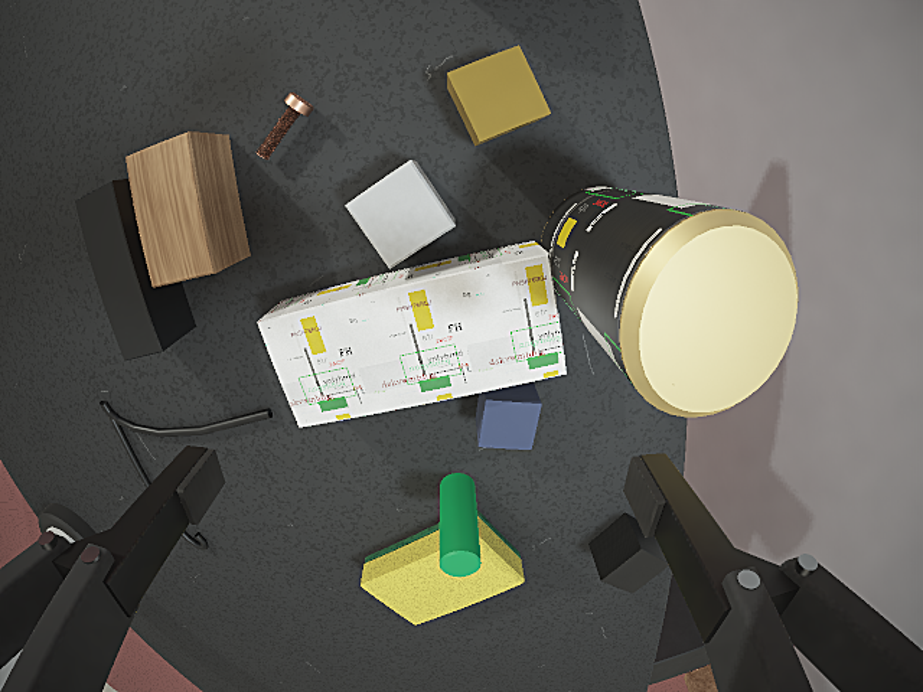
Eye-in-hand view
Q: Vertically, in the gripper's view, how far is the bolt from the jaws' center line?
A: In the gripper frame, the bolt's up/down displacement from the approach line is 0.10 metres up.
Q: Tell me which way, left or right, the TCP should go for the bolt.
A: Horizontally, the bolt is offset from the gripper to the left.
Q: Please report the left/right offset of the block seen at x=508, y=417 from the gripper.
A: Taken left-right from the claw, the block seen at x=508, y=417 is located 0.04 metres to the right.
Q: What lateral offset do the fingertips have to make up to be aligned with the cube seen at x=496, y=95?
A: Compared with the fingertips, the cube seen at x=496, y=95 sits off to the side by 0.03 metres to the right.
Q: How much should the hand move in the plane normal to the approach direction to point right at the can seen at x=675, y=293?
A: Depth aside, aligning with the can seen at x=675, y=293 needs a move of 0.07 metres to the right and 0.04 metres up.
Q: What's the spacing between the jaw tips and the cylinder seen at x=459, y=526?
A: The gap between the jaw tips and the cylinder seen at x=459, y=526 is about 0.15 metres.
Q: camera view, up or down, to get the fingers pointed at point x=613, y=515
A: In the camera picture, the vertical way to aim at point x=613, y=515 is down.
